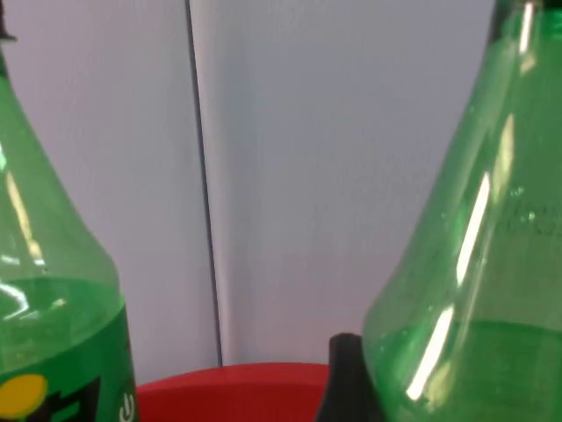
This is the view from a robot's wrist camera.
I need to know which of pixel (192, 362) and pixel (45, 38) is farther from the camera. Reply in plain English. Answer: Comparing pixel (192, 362) with pixel (45, 38), the object at greater depth is pixel (192, 362).
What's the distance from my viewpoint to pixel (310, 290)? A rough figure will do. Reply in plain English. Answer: The image puts pixel (310, 290) at a depth of 337 mm.
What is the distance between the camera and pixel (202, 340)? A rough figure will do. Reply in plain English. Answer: Measured from the camera, pixel (202, 340) is 371 mm away.
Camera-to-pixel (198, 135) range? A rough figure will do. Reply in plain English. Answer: The distance between the lens and pixel (198, 135) is 325 mm.
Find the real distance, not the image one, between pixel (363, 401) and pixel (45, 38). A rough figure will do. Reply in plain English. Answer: Taking depth into account, pixel (363, 401) and pixel (45, 38) are 319 mm apart.
